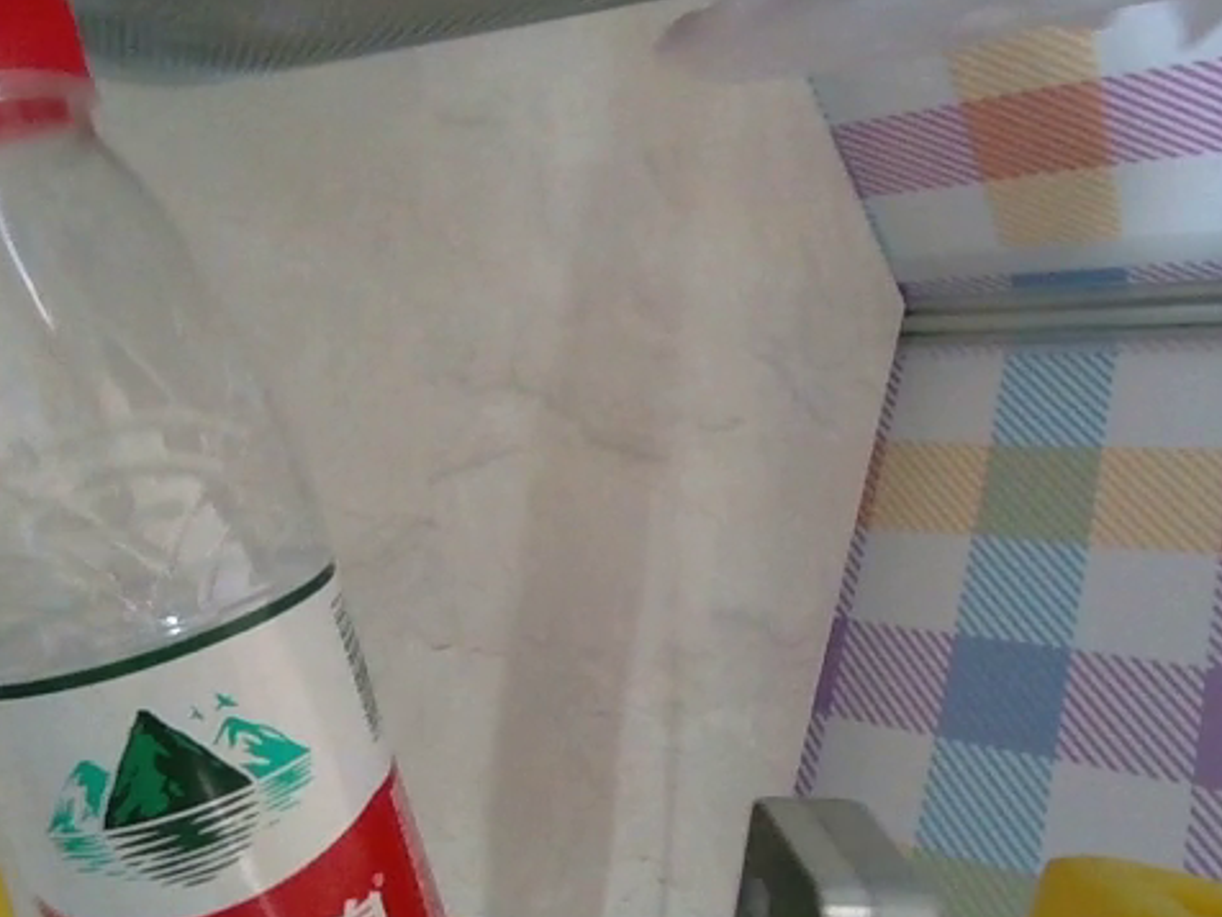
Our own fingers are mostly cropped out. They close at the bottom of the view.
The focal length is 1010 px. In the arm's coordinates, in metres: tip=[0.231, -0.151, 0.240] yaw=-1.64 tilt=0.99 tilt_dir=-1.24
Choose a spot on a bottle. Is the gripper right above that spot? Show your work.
Bottle: at (168, 684)
Going straight down, the gripper lands at: (28, 744)
Offset right in the image ≈ 0.013 m
Offset up in the image ≈ 0.008 m
Image right, in the arm's axes = (cos(yaw), sin(yaw)) = (cos(-1.64), sin(-1.64)) = (-0.069, -0.998)
Image up, in the arm's axes = (-sin(yaw), cos(yaw)) = (0.998, -0.069)
Move = offset right * image right + offset up * image up = 0.013 * (-0.069, -0.998) + 0.008 * (0.998, -0.069) = (0.007, -0.014) m
Target = tip + move = (0.231, -0.151) + (0.007, -0.014) = (0.238, -0.165) m
Length of the move = sqrt(0.007^2 + (-0.014)^2) = 0.016 m
Lined up (within 0.02 m)? 0.016 < 0.02, so yes
